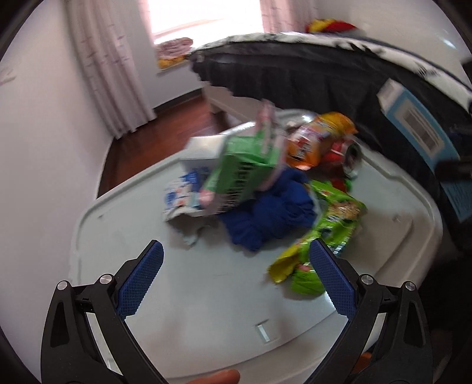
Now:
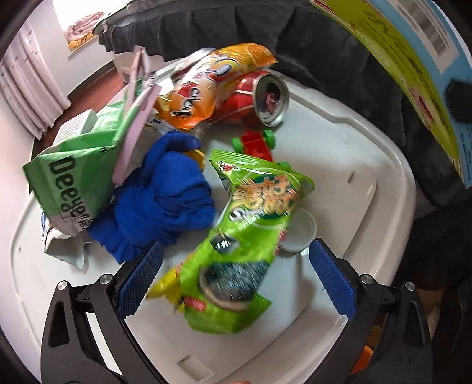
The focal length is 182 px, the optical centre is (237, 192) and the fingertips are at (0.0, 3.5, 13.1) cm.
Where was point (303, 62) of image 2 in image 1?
[372, 129]
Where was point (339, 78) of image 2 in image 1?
[396, 145]
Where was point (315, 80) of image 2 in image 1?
[380, 145]
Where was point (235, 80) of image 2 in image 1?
[331, 142]
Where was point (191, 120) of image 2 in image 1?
[302, 163]
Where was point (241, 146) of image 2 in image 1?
[331, 186]
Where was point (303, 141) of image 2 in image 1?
[367, 190]
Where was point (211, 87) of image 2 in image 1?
[318, 145]
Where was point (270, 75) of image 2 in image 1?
[353, 143]
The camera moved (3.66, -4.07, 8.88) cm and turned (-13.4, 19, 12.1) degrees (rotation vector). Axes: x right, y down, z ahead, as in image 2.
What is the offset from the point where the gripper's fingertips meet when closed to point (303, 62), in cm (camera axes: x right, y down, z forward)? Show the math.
Match in image 1: (372, 129)
Lens distortion: too large to triangulate
Estimated depth ≈ 20.2 cm
Right of the camera ≈ 9.5 cm
Down from the camera ≈ -19.0 cm
From the fingertips = (right, down, depth) − fingertips = (9.5, -19.0, 20.2) − (0.0, 3.5, 13.1) = (9.5, -22.5, 7.1) cm
Would the fingertips close on that exact spot? no
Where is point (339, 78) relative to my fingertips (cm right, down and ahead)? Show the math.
Match in image 1: (396, 145)
Lens distortion: too large to triangulate
Estimated depth ≈ 18.1 cm
Right of the camera ≈ 13.8 cm
Down from the camera ≈ -15.4 cm
From the fingertips = (right, down, depth) − fingertips = (13.8, -15.4, 18.1) − (0.0, 3.5, 13.1) = (13.8, -18.9, 5.0) cm
Would the fingertips close on that exact spot? no
